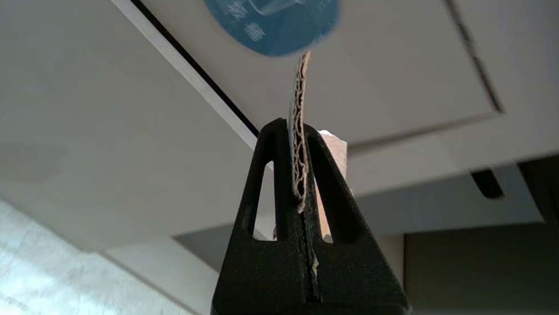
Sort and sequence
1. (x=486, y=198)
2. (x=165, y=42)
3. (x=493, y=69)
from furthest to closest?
(x=486, y=198) > (x=165, y=42) > (x=493, y=69)

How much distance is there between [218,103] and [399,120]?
15.7 cm

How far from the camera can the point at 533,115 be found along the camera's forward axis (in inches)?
10.15

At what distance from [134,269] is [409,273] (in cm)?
59.7

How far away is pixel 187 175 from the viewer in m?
0.426

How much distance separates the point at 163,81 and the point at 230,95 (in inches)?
2.43

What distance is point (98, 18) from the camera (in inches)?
10.99

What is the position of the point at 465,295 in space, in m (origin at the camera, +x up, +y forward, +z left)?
(-0.258, 0.708, -0.349)

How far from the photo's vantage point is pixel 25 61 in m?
0.338

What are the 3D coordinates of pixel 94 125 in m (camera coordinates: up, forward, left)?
(0.035, 0.391, 0.206)

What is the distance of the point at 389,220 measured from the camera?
62.0 centimetres

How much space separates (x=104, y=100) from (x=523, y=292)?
724mm

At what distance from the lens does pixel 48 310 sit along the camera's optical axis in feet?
2.154

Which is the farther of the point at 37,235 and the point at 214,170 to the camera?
the point at 37,235

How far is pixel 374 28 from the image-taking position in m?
0.243

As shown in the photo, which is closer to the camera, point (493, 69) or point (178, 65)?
point (493, 69)

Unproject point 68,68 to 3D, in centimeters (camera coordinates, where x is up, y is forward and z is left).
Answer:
(8.5, 33.1, 20.1)

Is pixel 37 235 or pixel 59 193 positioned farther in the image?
pixel 37 235

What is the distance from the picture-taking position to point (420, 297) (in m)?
0.761

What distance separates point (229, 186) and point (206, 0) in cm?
21.7

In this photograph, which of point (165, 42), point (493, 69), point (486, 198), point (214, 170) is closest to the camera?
point (493, 69)

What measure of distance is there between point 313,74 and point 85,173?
1.179 ft

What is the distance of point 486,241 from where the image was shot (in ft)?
2.439
